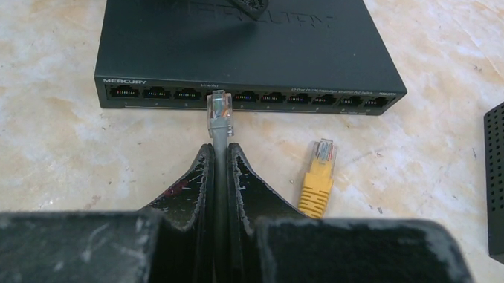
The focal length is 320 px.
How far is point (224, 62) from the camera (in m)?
0.15
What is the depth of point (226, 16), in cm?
17.4
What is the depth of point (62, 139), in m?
0.14
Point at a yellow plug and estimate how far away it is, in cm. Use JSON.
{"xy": [319, 178], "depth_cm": 14.8}
